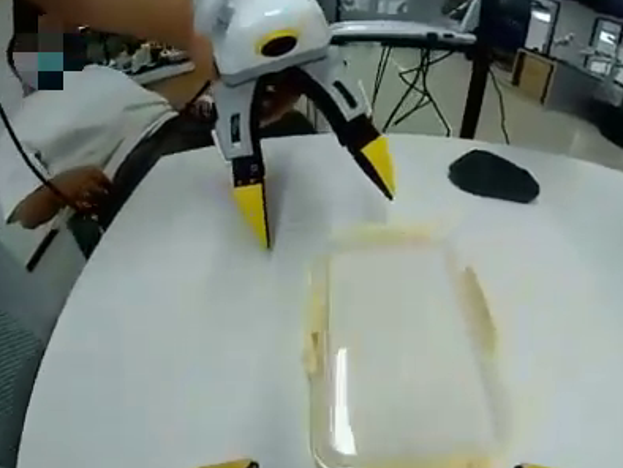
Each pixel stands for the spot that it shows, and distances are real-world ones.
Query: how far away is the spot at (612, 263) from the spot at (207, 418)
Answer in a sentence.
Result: The Euclidean distance from the spot at (207, 418) to the spot at (612, 263) measures 377 millimetres.
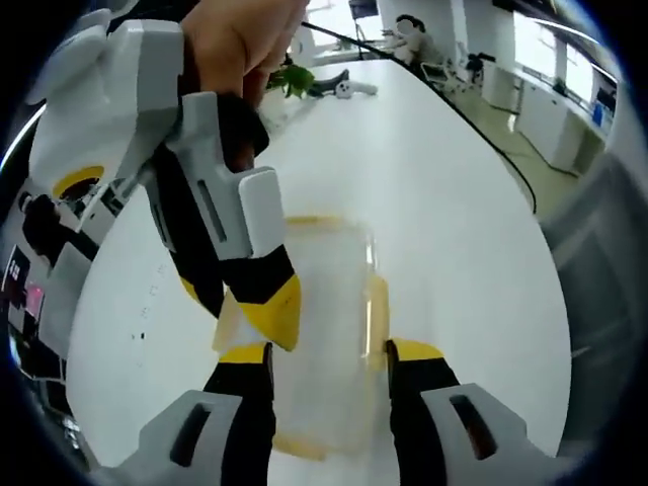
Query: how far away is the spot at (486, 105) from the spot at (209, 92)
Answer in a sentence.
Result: The Euclidean distance from the spot at (209, 92) to the spot at (486, 105) measures 4123 millimetres.
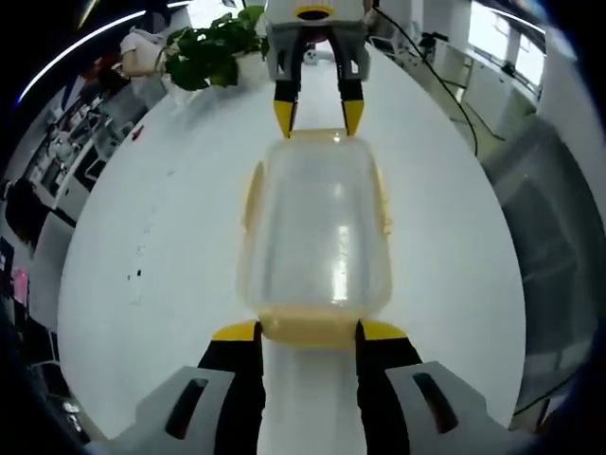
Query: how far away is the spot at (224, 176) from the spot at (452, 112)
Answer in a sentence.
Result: The Euclidean distance from the spot at (452, 112) to the spot at (224, 176) measures 2812 millimetres.
